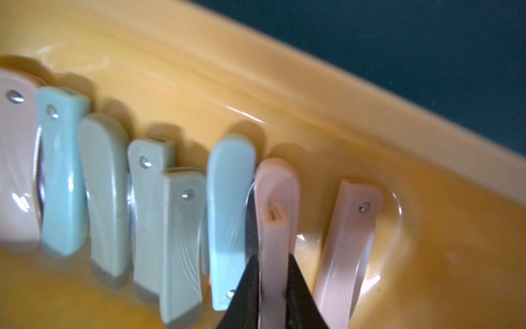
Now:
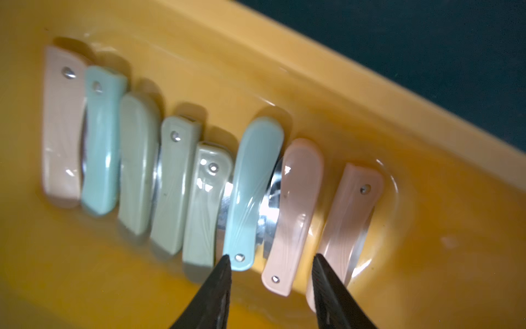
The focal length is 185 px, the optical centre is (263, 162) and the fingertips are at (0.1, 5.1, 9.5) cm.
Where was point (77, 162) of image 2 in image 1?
[33, 198]
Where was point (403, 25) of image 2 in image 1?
[395, 29]
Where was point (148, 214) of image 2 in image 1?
[126, 251]
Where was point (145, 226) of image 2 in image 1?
[124, 266]
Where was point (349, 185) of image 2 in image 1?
[346, 204]
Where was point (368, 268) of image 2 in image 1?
[373, 290]
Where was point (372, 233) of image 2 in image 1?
[375, 252]
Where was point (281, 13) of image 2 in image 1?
[262, 20]
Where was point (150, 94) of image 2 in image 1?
[116, 116]
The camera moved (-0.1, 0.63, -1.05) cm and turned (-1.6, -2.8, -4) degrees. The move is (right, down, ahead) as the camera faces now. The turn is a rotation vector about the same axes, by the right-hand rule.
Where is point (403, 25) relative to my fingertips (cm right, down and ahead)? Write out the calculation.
Match in image 1: (395, 29)
Lens distortion: small
With the camera's turn undone = (395, 29) rotated by (1.6, 2.8, 4) degrees = (422, 26)
Shift in x = 422 − 403 = 19 px
Pixels from centre = 422 − 263 = 159 px
Depth = (focal length × move right − pixels from centre × move ahead) ÷ shift = (185 × (-0.1) − 159 × (-1.05)) ÷ 19 = (-18.5 − (-166.95)) ÷ 19 = 148.45 ÷ 19 = 7.8 cm
Right of the camera ≈ 5.9 cm
Down from the camera ≈ -5.4 cm
From the fingertips = (right, down, depth) − fingertips = (5.9, -5.4, 7.8) − (0.1, 5.1, 9.5) = (5.8, -10.5, -1.7) cm
Would closing now pinch that exact spot? no
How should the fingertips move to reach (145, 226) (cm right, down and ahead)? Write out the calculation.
Match in image 1: (124, 266)
Lens distortion: small, but non-square pixels can throw off triangulation
Depth by eye ≈ 12.4 cm
Right of the camera ≈ -8.0 cm
Down from the camera ≈ 4.0 cm
From the fingertips = (right, down, depth) − fingertips = (-8.0, 4.0, 12.4) − (0.1, 5.1, 9.5) = (-8.1, -1.1, 2.9) cm
Would closing now pinch that exact spot? no
